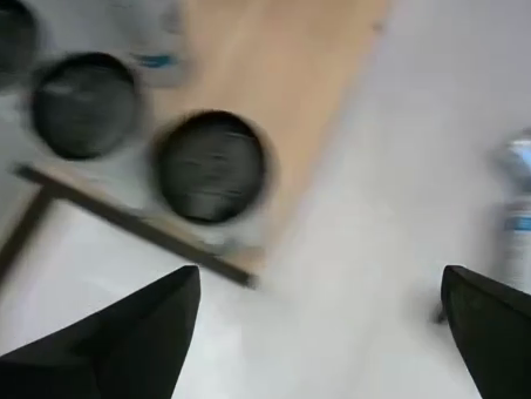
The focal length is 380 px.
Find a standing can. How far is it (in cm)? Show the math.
Pixel: (211, 166)
Edge pixels: (157, 197), (273, 168)
Size in pixels = √((273 - 157)² + (197 - 168)²) = 120 px
True size ≈ 5.1 cm
Depth = focal length · true size / size in pixels = 380 · 5.1 / 120 = 16.1 cm
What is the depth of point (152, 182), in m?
0.16
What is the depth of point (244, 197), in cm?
16.2
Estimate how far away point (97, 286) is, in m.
0.43
